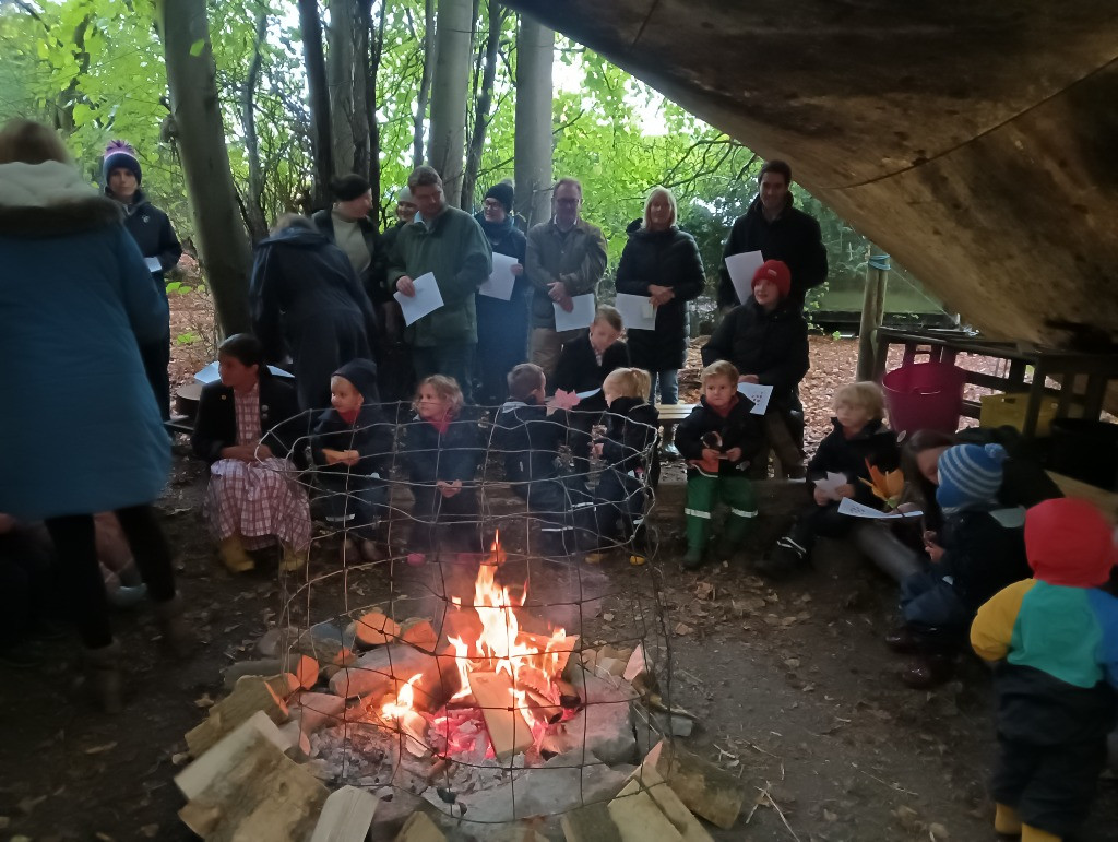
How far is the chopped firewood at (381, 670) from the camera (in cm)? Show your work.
Edges: (336, 695), (419, 649)
Actual size ≈ 34.9 cm
Size in pixels = √((419 - 336)² + (695 - 649)²) = 95 px
Focal length ≈ 780 px
Depth = focal length · actual size / size in pixels = 780 · 34.9 / 95 = 286.5 cm
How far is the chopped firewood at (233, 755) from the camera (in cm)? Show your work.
Edges: (185, 798), (288, 725)
Actual size ≈ 40.1 cm
Size in pixels = √((288 - 185)² + (798 - 725)²) = 126 px
Depth = focal length · actual size / size in pixels = 780 · 40.1 / 126 = 248.2 cm
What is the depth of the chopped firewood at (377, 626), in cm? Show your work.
Edges: (354, 628), (400, 628)
Actual size ≈ 18.7 cm
Size in pixels = 400 - 354 = 46 px
Depth = focal length · actual size / size in pixels = 780 · 18.7 / 46 = 317.1 cm
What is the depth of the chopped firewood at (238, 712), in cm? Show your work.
Edges: (185, 734), (290, 692)
Actual size ≈ 38.4 cm
Size in pixels = √((290 - 185)² + (734 - 692)²) = 113 px
Depth = focal length · actual size / size in pixels = 780 · 38.4 / 113 = 265.1 cm
